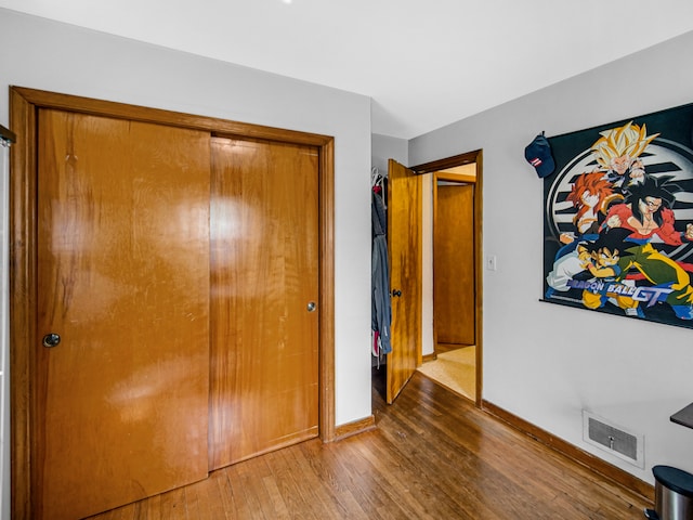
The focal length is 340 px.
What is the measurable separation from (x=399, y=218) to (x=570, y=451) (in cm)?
194

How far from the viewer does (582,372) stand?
2109 millimetres

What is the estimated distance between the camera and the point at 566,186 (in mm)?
2150

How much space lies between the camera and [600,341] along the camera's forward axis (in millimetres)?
2020

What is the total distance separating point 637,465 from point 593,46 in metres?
2.23

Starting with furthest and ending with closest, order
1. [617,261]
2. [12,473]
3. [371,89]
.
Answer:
[371,89] > [617,261] > [12,473]

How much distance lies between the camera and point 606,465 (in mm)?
1977

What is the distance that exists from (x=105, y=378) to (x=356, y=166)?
1.90m

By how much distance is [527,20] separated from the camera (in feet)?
5.19

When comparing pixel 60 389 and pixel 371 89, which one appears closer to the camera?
pixel 60 389

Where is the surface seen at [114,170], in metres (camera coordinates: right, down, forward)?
(-1.17, -0.45, 1.73)

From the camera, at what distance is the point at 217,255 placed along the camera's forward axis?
2.03 meters

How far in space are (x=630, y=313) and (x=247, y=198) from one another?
7.40ft

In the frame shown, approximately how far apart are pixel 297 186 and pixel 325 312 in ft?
2.78

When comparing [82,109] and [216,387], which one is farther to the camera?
[216,387]

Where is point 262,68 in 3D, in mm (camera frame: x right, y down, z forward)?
(-494, -1126, 2031)

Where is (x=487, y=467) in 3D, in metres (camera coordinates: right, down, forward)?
(0.85, 1.25, 2.07)

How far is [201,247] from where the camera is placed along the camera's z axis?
1.93 metres

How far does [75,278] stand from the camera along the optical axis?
1673 millimetres

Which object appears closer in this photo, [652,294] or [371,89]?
[652,294]

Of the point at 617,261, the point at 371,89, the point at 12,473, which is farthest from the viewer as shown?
the point at 371,89

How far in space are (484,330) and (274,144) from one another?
209cm

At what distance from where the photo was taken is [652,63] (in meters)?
1.78
